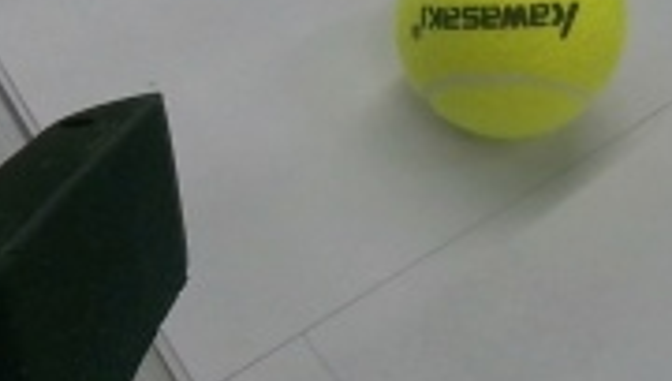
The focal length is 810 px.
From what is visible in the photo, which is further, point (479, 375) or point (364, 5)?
point (364, 5)

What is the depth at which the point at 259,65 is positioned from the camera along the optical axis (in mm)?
271

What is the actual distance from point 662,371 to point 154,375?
130 mm

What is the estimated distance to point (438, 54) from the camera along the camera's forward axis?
21.8 centimetres

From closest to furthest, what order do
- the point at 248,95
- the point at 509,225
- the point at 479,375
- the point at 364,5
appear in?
1. the point at 479,375
2. the point at 509,225
3. the point at 248,95
4. the point at 364,5

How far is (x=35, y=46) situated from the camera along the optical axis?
27.7cm

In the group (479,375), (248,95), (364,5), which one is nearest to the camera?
(479,375)

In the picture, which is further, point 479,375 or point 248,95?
point 248,95

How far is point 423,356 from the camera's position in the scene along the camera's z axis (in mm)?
208

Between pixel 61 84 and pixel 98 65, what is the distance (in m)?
0.01

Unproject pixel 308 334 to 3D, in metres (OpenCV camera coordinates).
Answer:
(-0.006, 0.037, 0.213)

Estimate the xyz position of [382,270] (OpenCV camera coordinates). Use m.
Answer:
(0.014, 0.022, 0.224)

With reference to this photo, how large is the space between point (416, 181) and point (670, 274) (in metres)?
0.08

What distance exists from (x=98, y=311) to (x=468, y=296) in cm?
14.7

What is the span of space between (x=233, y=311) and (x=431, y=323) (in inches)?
2.04

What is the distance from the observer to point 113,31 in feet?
0.92

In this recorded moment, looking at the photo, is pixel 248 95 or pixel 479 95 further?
pixel 248 95

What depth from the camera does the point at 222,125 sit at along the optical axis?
256 millimetres

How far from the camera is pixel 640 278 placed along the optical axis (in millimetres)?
221

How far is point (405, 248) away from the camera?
228 millimetres

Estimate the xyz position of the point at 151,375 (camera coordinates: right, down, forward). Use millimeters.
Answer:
(-44, 45, 206)

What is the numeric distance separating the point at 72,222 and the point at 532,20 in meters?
0.15

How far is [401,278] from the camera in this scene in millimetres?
223
